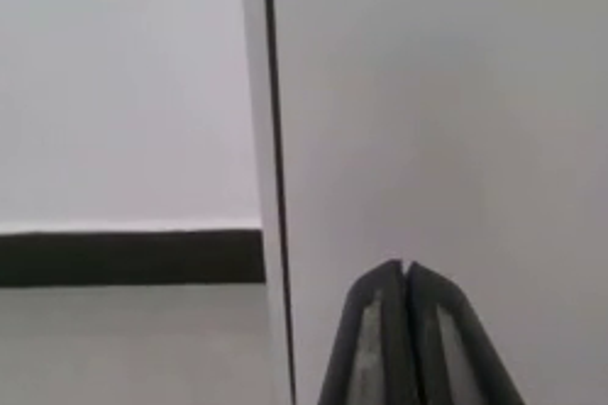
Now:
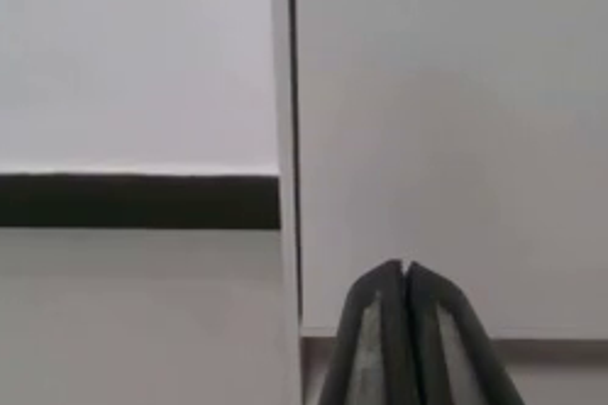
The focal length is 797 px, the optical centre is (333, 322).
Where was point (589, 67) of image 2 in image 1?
out of view
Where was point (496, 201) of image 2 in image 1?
[508, 291]
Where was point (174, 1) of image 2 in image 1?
[147, 54]
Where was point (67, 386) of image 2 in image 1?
out of view
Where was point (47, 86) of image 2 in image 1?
[14, 145]
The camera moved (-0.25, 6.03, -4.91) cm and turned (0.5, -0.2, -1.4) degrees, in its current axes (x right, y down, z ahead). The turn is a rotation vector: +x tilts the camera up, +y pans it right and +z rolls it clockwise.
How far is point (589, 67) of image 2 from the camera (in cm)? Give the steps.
In image 1: out of view, so can't triangulate
Estimated depth ≈ 39.7 cm
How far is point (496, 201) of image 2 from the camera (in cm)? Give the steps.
In image 1: (508, 291)
Lens distortion: small
With the camera's turn undone = (508, 291) rotated by (-0.5, 0.2, 1.4) degrees = (511, 302)
Parallax in y = 302 − 201 = 101 px
Pixels from centre = 302 − 322 = -20 px
Depth = (focal length × move down − pixels from centre × move ahead) ÷ parallax = (797 × 6.03 − (-20) × (-4.91)) ÷ 101 = (4805.91 − 98.2) ÷ 101 = 4707.71 ÷ 101 = 46.6 cm
